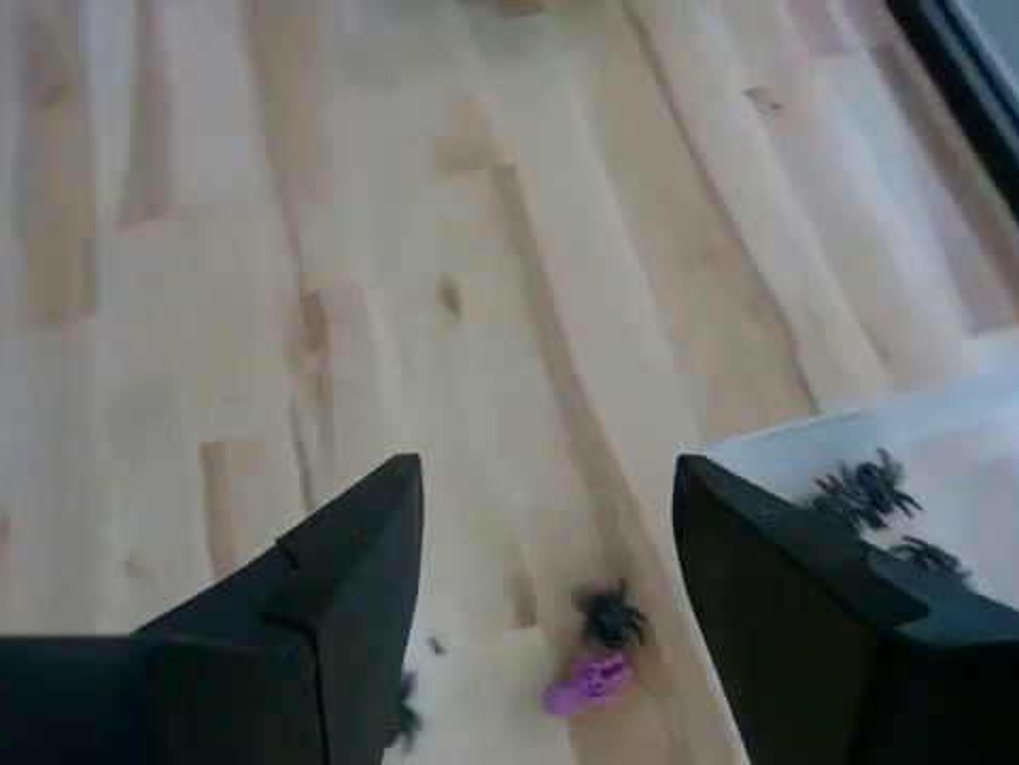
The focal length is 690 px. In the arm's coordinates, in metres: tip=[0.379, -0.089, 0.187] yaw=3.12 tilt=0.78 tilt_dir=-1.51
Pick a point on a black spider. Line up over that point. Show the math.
Black spider: at (614, 619)
Going straight down, the gripper lands at: (557, 610)
Error right in the image ≈ 0.023 m
Error up in the image ≈ -0.004 m
Image right, in the arm's axes = (cos(yaw), sin(yaw)) = (cos(3.12), sin(3.12)) = (-1.000, 0.022)
Image up, in the arm's axes = (-sin(yaw), cos(yaw)) = (-0.022, -1.000)
Move = error right · image right + error up · image up = 0.023 · (-1.000, 0.022) + (-0.004) · (-0.022, -1.000) = (-0.023, 0.005) m
Target = tip + move = (0.379, -0.089) + (-0.023, 0.005) = (0.356, -0.084) m
Distance to move = √((-0.023)² + 0.005²) = 0.024 m
Already lined up (within 0.02 m)? 0.024 ≥ 0.02, so no
